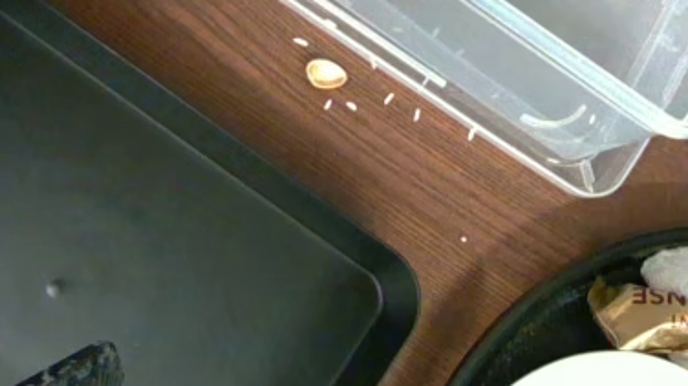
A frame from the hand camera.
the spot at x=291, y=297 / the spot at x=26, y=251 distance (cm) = 11.7
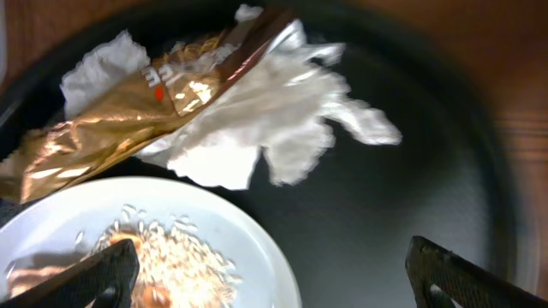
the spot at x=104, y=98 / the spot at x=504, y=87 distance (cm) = 28.3
